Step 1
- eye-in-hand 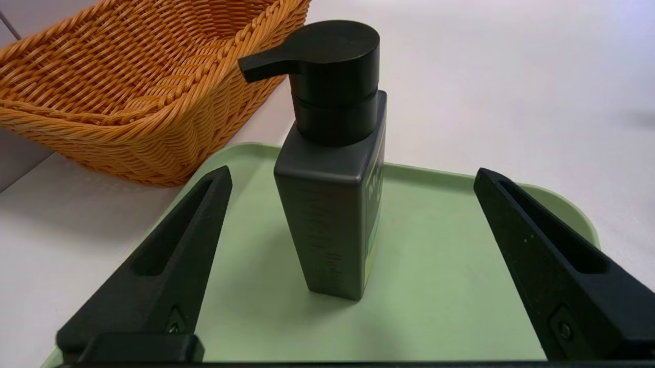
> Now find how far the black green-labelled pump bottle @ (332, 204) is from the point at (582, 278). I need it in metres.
0.075 m.
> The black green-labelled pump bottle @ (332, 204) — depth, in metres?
0.122 m.
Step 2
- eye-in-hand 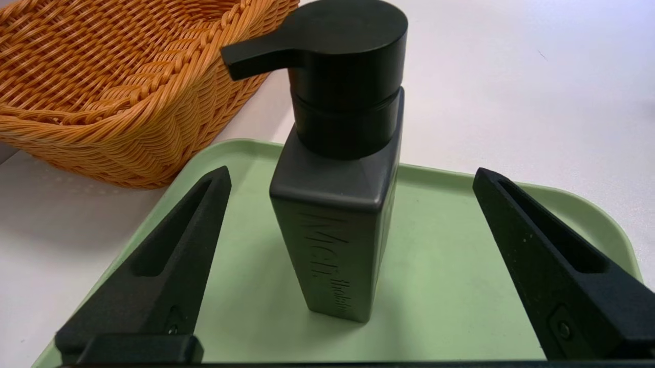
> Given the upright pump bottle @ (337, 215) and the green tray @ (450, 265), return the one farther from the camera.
The green tray.
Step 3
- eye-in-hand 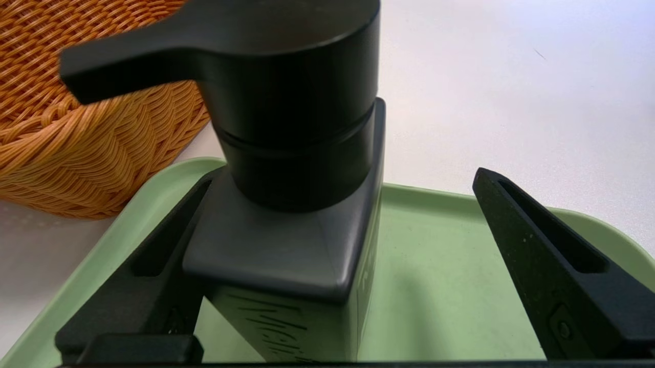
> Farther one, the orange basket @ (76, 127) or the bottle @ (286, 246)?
The orange basket.
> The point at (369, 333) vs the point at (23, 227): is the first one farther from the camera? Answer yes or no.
No.
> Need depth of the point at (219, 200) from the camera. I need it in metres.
0.068 m.
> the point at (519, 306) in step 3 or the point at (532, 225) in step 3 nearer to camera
The point at (532, 225) in step 3.
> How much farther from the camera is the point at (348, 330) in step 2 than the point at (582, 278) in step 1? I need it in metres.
0.093 m.
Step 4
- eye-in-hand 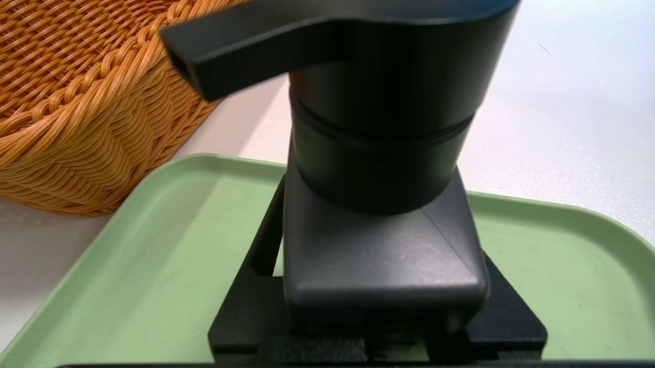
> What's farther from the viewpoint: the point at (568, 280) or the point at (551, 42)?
The point at (551, 42).
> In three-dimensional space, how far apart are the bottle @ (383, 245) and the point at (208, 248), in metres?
0.135 m.
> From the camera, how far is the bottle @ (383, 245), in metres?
0.068 m.
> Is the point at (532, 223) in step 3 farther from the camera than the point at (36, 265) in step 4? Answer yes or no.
No.
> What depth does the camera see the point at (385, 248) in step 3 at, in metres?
0.173 m.
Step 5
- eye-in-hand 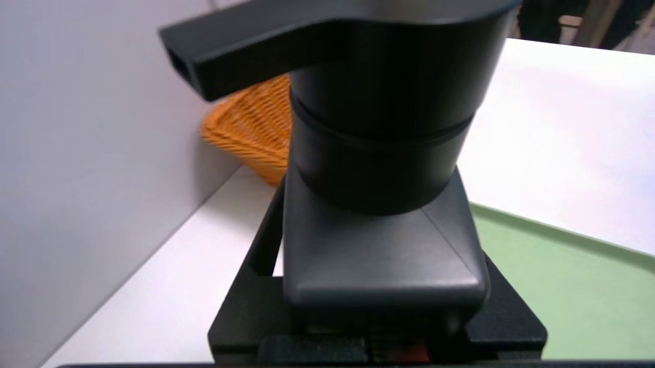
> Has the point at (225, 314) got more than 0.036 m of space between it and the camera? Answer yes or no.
Yes.
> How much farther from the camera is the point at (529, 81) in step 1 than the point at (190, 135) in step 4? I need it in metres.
0.071 m.
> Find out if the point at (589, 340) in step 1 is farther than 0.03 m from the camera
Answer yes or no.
Yes.
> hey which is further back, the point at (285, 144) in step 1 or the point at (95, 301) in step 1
The point at (285, 144) in step 1.
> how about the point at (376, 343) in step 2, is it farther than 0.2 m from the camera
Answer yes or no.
No.
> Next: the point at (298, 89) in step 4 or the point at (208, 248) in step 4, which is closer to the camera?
The point at (298, 89) in step 4.
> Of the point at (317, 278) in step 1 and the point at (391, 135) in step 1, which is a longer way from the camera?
The point at (391, 135) in step 1.
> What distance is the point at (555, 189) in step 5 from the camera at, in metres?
0.335 m.
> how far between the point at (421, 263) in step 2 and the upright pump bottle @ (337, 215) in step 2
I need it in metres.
0.110 m.
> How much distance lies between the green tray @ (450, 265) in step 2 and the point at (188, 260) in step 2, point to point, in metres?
0.145 m.
